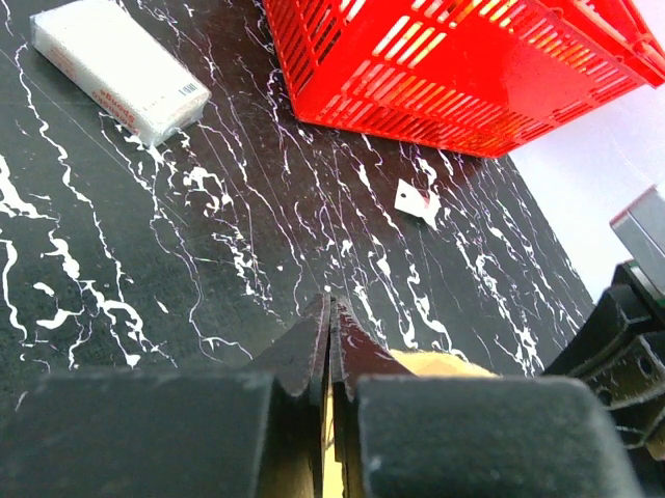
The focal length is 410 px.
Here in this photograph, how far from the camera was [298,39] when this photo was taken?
0.401m

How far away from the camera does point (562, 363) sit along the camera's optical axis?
225mm

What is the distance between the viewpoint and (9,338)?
0.224 metres

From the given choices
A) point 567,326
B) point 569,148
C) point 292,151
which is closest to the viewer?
point 292,151

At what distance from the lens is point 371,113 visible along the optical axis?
43.4 centimetres

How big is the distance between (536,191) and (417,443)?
0.780 m

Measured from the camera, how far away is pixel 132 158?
0.308m

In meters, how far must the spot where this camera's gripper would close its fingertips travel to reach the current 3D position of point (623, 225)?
0.123

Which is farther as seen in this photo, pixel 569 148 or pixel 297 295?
pixel 569 148

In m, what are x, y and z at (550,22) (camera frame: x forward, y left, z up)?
(0.341, -0.184, 0.197)

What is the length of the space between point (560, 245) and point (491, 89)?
371mm

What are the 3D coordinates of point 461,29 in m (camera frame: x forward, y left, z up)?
(0.334, -0.107, 0.186)

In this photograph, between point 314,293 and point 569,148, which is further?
point 569,148

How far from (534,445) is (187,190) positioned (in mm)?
329

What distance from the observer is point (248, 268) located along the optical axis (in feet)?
1.079

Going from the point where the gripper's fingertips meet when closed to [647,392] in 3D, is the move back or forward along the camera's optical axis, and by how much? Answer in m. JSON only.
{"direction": "forward", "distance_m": 0.030}

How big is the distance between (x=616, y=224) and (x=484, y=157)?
0.502 m

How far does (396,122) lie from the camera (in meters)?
0.465

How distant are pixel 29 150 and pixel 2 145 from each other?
0.014 metres

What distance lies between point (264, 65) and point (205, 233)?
223 mm

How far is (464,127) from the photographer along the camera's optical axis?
0.514m

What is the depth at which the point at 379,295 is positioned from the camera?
0.399m

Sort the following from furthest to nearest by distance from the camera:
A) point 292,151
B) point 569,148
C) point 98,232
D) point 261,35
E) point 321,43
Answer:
1. point 569,148
2. point 261,35
3. point 292,151
4. point 321,43
5. point 98,232

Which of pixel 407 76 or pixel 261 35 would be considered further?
pixel 261 35

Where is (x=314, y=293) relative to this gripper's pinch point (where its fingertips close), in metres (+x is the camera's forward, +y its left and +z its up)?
(0.207, 0.015, -0.016)

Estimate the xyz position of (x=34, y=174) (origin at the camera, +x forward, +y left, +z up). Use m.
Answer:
(0.264, 0.197, 0.052)

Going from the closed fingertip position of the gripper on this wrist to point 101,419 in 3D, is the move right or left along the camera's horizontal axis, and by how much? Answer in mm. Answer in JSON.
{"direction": "left", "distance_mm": 16}
